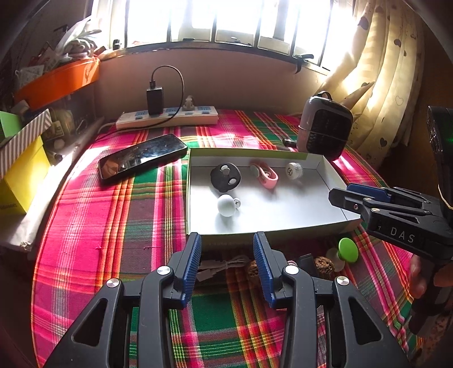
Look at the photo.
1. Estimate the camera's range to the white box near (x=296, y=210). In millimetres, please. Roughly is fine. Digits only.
232
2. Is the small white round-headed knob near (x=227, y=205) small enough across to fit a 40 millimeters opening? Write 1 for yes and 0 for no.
1
